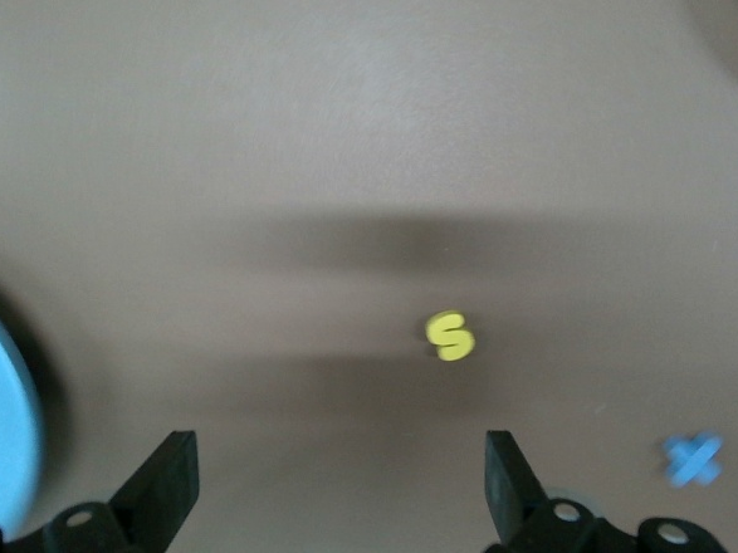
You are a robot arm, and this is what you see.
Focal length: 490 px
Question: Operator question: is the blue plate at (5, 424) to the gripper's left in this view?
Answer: yes

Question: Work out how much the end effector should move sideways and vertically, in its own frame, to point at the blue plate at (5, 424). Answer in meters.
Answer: Move 0.189 m to the left and 0.037 m down.

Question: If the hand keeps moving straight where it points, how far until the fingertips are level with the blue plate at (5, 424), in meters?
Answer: The blue plate at (5, 424): 0.094 m.

